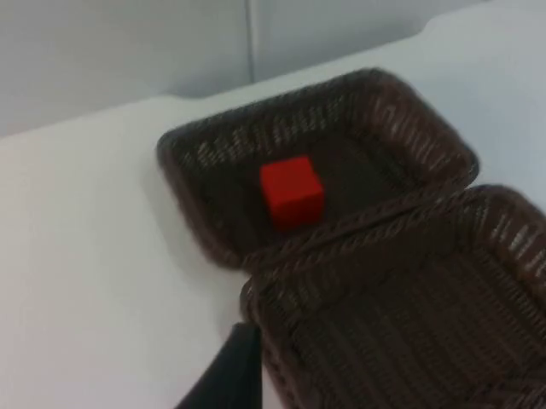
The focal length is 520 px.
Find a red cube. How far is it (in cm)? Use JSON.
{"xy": [293, 189], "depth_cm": 49.9}
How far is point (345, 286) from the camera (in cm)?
48.9
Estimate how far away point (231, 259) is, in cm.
44.8
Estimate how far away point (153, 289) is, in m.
0.510
